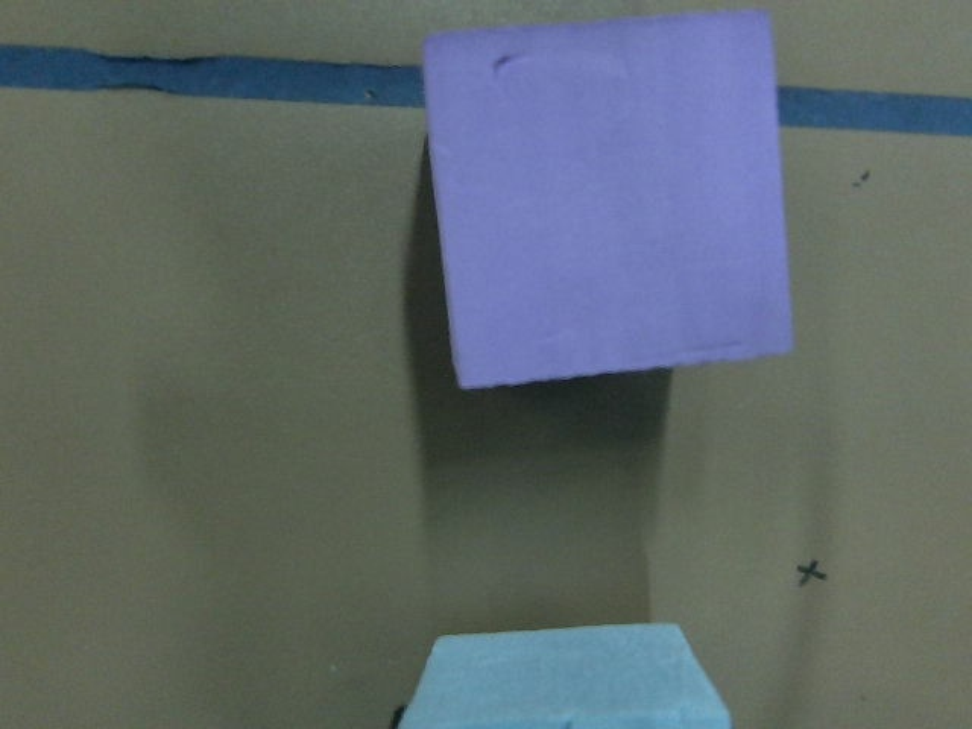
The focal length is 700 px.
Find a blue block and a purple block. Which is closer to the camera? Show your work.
Blue block: at (605, 676), depth ~ 14.9 cm
Purple block: at (605, 152), depth ~ 11.9 cm
Depths: 11.9 < 14.9
Closer to the camera: purple block
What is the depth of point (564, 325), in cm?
12.1
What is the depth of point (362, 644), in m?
0.184
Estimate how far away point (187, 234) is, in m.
0.172
